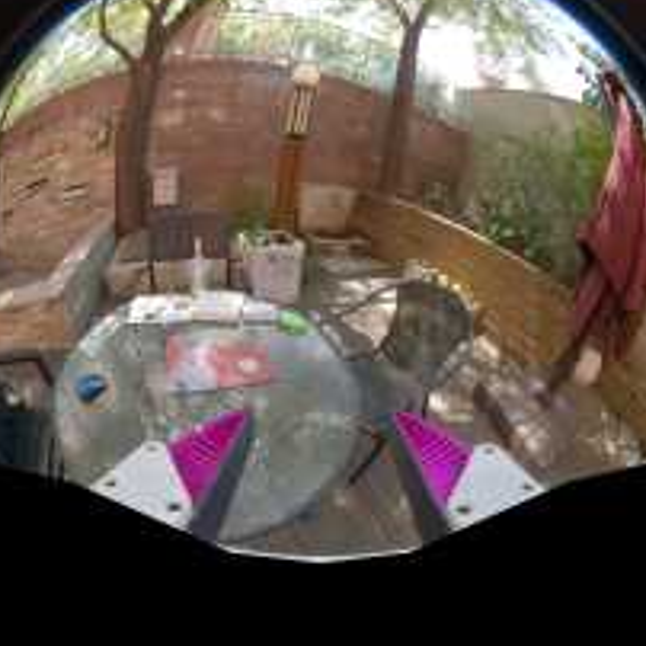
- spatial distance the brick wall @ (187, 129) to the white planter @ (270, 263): 223.9 centimetres
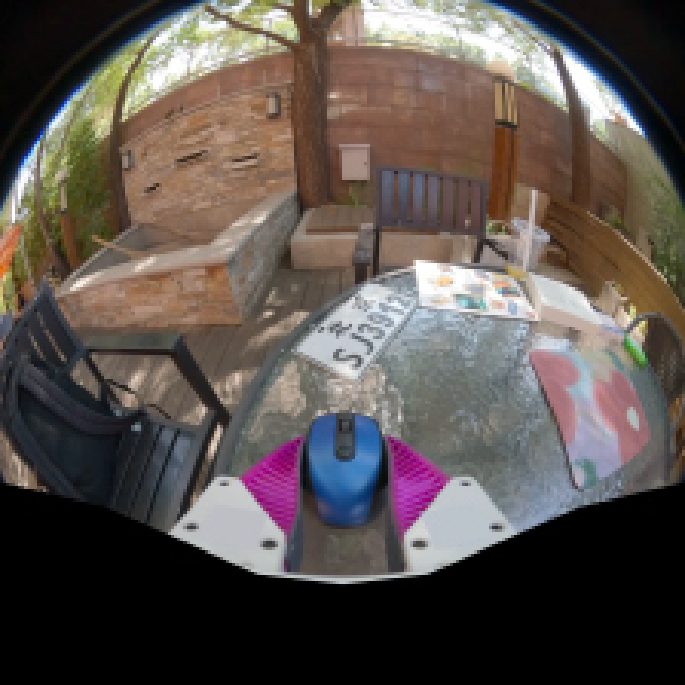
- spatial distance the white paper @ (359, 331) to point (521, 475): 24.7 centimetres
